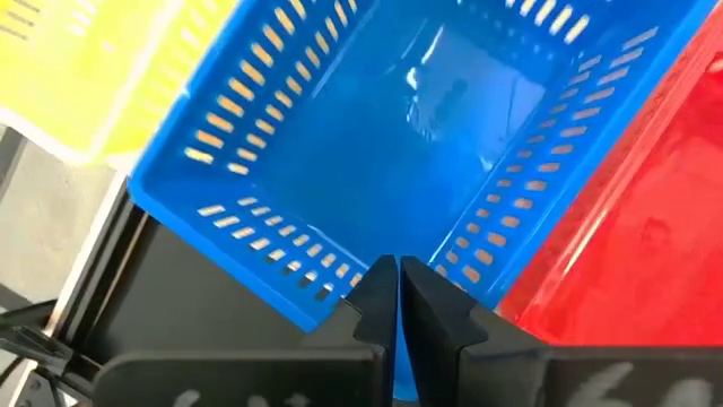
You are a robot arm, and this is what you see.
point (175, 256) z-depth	0.325m
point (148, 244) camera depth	0.327m
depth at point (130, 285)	0.329m
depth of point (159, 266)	0.326m
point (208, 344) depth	0.322m
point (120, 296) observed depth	0.330m
